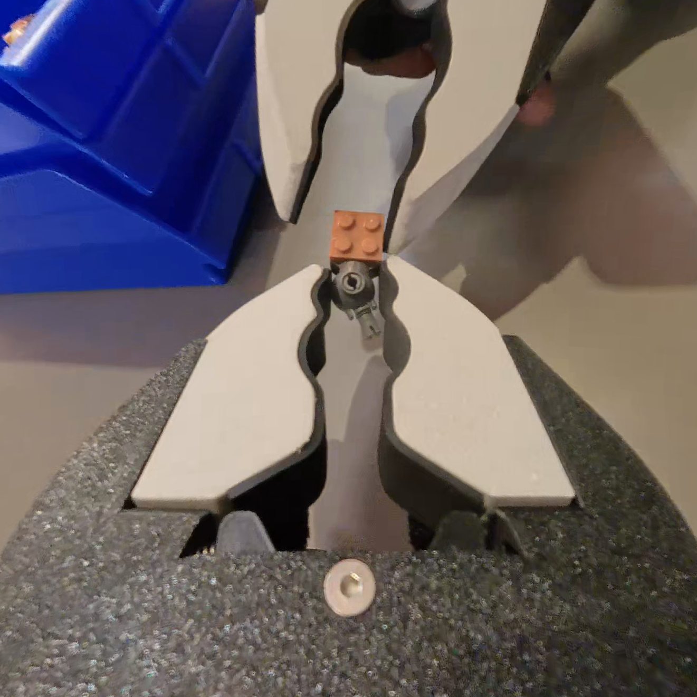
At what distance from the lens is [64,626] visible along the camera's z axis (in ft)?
0.179

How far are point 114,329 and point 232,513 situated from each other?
0.216 m

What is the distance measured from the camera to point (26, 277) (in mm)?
252

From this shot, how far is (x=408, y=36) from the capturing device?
142mm

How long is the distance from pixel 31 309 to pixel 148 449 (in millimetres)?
273

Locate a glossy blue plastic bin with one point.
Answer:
(39, 10)

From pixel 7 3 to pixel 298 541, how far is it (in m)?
0.407

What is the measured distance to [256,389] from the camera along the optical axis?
8.3 centimetres

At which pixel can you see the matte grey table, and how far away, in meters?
(670, 394), 0.144 meters

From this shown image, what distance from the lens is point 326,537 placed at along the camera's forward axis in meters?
0.166

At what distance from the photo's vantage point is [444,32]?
0.356 feet

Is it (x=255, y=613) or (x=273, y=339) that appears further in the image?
(x=273, y=339)

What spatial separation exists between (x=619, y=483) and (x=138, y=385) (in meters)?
0.216

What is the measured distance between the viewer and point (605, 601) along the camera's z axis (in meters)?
0.056

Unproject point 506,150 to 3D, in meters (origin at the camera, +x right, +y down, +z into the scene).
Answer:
(0.079, -0.101, 0.202)

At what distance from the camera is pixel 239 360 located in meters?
0.090

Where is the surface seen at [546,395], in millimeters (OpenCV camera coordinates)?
(37, 8, 81)

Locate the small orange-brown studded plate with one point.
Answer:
(356, 237)
